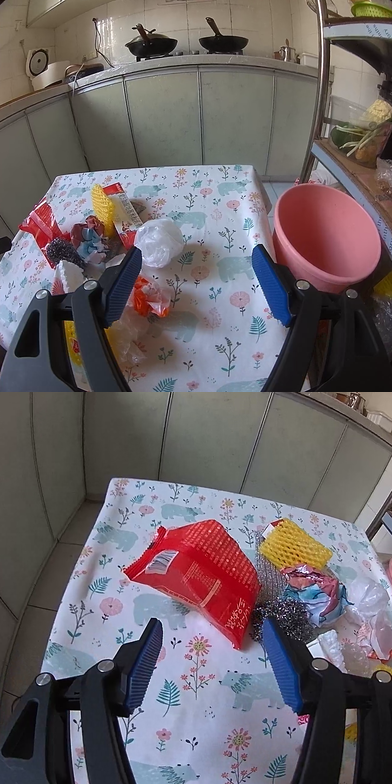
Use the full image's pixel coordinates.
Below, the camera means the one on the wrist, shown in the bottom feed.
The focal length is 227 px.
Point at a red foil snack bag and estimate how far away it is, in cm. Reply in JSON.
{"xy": [201, 576], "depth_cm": 18.6}
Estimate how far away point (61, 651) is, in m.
0.152
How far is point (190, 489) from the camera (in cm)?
36.0
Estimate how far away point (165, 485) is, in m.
0.354
